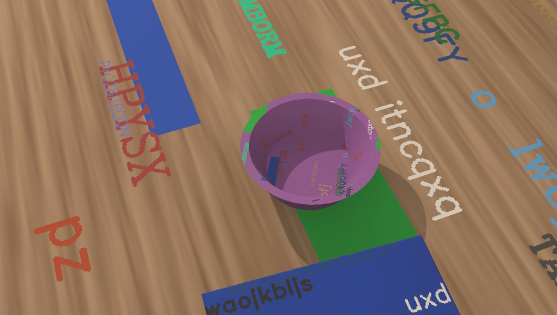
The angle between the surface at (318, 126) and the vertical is 25°.
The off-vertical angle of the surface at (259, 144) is 25°.
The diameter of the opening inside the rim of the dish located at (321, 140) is 5.4 centimetres.
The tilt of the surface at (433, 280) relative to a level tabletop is 0°.
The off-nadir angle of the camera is 36°.
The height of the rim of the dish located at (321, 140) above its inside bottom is 1.6 centimetres.
